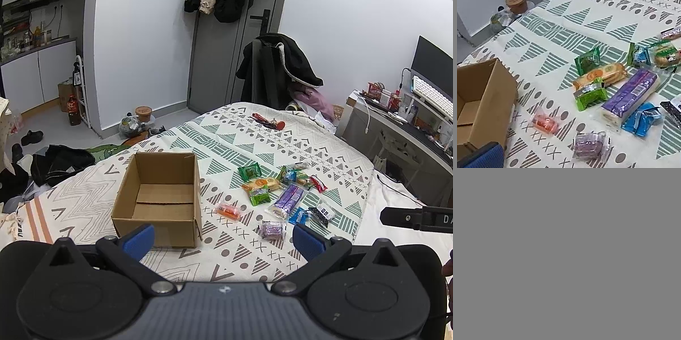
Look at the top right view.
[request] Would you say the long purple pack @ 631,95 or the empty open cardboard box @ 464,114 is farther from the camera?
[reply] empty open cardboard box
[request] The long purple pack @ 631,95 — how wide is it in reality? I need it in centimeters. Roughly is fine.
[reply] 4
